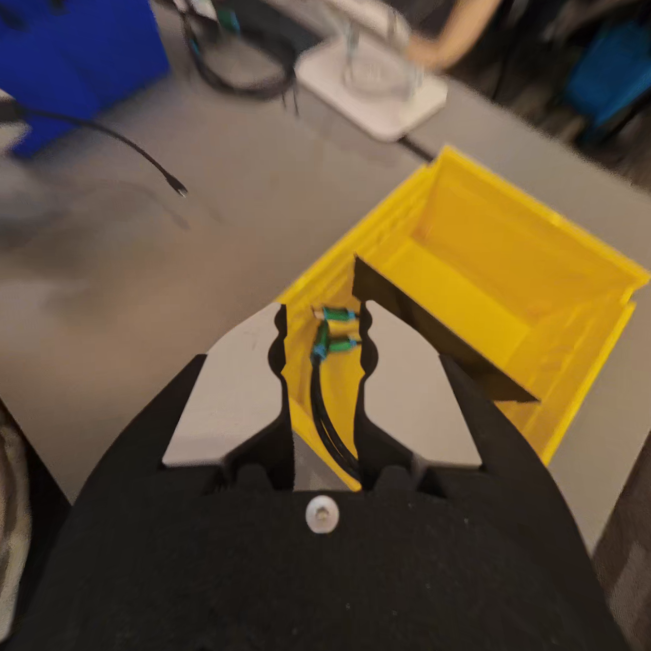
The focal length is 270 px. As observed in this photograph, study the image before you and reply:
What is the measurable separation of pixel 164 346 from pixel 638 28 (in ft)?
7.912

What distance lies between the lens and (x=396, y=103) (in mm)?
442

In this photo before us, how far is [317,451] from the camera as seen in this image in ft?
0.755

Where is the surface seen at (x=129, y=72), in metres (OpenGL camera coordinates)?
(-0.295, 0.379, -0.409)

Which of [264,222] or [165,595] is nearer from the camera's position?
[165,595]

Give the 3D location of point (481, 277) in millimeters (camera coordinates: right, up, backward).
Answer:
(193, 59, -338)

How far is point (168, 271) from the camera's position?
335 millimetres

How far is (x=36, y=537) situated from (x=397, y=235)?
1.678ft

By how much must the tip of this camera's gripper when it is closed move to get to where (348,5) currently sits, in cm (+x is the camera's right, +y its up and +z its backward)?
(2.5, 34.1, -15.6)

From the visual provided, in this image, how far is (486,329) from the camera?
0.320 meters

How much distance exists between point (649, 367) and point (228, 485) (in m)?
0.467

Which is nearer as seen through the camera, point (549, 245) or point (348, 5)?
point (549, 245)

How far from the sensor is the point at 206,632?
1.46 inches

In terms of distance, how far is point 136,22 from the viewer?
379mm

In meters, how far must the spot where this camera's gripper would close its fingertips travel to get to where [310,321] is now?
0.145

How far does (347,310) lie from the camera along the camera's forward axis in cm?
27.3

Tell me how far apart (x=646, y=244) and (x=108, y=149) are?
0.765 m

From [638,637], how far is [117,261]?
1521 millimetres

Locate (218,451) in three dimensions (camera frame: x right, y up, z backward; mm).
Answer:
(-25, -29, -63)

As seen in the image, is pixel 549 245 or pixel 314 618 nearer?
pixel 314 618

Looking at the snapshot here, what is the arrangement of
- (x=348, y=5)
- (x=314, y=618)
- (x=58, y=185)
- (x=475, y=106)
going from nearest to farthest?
(x=314, y=618) → (x=348, y=5) → (x=58, y=185) → (x=475, y=106)

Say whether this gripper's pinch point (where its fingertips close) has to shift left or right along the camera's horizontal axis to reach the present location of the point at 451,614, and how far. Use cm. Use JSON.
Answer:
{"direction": "right", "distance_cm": 1.9}

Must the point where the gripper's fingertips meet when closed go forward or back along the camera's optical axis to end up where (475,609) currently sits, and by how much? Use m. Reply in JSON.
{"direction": "back", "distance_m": 0.104}

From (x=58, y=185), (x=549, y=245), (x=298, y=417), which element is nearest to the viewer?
(x=298, y=417)

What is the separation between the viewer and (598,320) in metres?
0.239

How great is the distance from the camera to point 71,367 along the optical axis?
0.958 ft

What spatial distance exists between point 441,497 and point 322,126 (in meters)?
0.505
